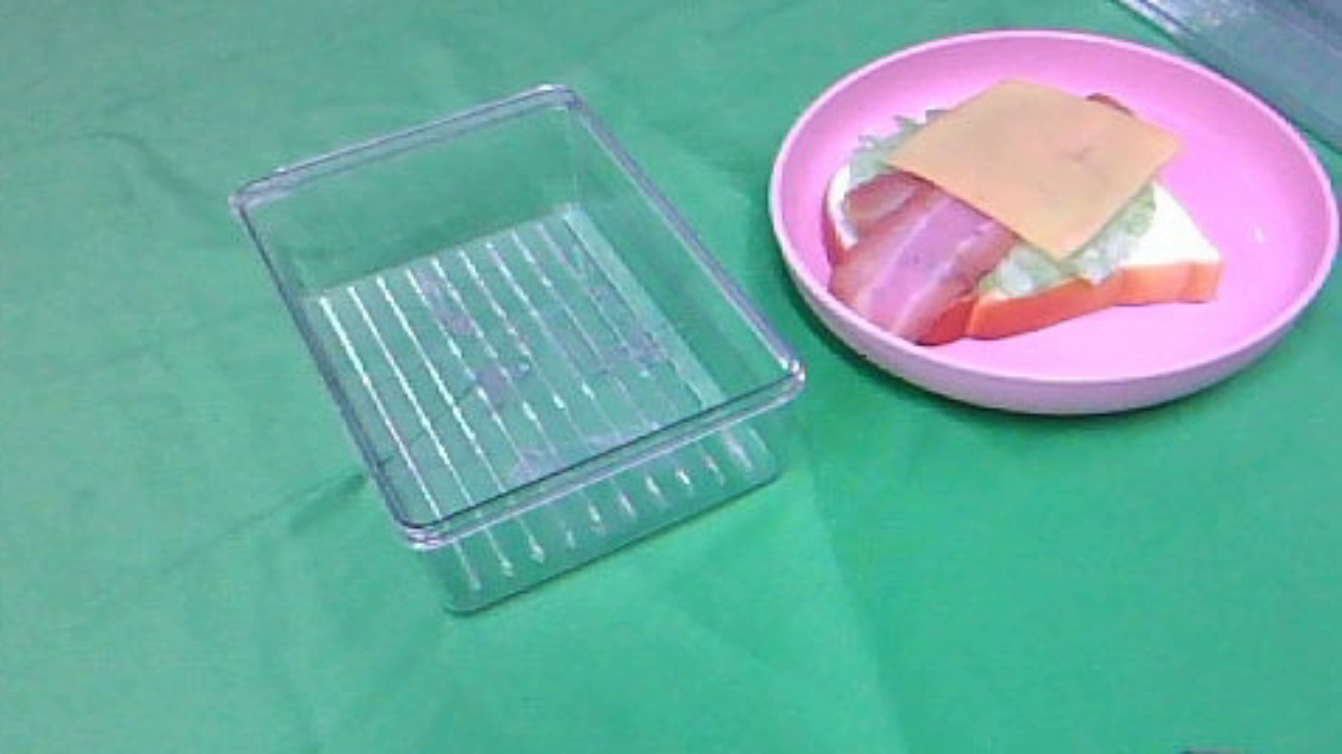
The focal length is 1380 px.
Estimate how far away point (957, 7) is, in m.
0.664
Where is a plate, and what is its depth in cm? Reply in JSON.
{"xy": [1247, 175], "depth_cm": 55.2}
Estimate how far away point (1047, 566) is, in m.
0.447
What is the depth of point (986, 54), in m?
0.588
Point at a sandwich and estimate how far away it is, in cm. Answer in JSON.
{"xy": [1011, 212], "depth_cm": 50.8}
